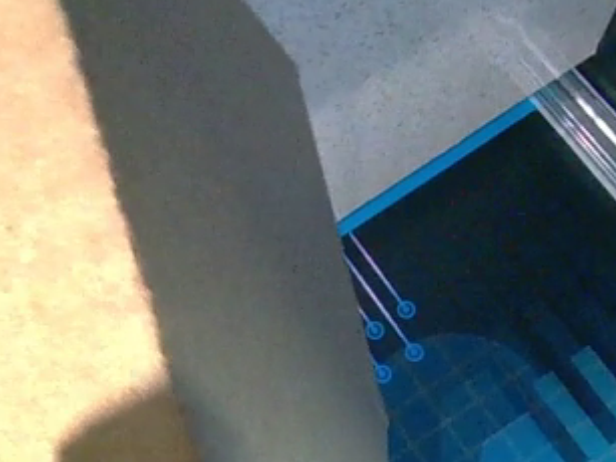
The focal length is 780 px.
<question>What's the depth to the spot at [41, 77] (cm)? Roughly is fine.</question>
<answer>Approx. 8 centimeters</answer>
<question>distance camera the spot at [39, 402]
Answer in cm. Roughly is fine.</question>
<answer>Approx. 9 centimeters</answer>
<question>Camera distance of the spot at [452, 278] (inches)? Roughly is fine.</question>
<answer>Approx. 30 inches</answer>
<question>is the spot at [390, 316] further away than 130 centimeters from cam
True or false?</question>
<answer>False</answer>
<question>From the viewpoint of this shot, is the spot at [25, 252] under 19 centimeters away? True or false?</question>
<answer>True</answer>
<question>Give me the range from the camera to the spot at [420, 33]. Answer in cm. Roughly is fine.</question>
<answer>Approx. 53 centimeters</answer>
